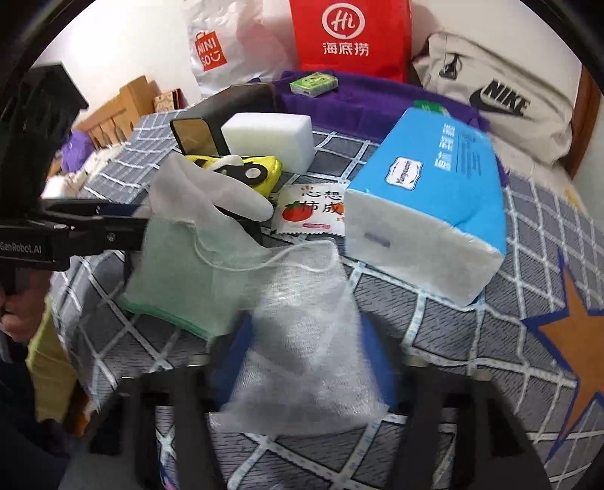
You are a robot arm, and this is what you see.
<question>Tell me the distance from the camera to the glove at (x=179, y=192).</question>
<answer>Around 4.5 inches</answer>
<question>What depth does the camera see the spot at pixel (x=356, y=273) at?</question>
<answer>Around 5.5 inches</answer>
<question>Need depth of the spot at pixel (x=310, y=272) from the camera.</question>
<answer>Around 5.5 inches</answer>
